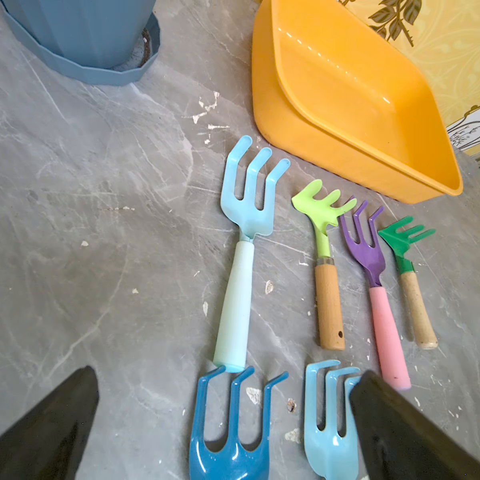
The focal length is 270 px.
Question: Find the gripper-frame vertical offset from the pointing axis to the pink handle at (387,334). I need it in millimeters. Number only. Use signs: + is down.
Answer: 143

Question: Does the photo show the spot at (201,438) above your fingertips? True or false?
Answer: False.

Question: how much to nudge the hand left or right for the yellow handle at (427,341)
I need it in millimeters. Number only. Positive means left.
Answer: -248

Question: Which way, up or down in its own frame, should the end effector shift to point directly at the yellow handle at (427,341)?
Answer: down

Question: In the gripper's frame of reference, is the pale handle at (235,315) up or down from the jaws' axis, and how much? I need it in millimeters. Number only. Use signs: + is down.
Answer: 68

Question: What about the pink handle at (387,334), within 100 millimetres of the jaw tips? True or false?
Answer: False.

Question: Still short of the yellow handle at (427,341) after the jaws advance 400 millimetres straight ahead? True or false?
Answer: False.

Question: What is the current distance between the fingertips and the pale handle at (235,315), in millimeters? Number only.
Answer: 126

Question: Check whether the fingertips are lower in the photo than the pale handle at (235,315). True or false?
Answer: True.

